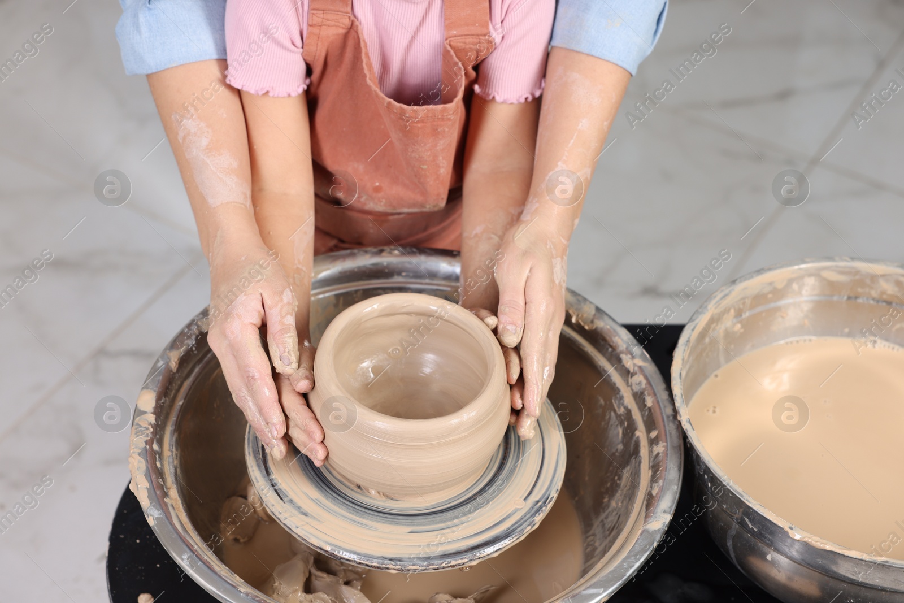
What's the length of the vector from the potter's wheel @ column 416, row 520 to the clay pot @ column 409, row 396? Answer in inches.
4.3 inches
width check, the clay pot @ column 409, row 396 vs 10 inches: is it wider
no
What's the biggest dimension of the potter's wheel @ column 416, row 520? Answer in inches.
8.7 inches
What is the depth value of the clay pot @ column 409, row 396? Answer in inches.
37.4 inches
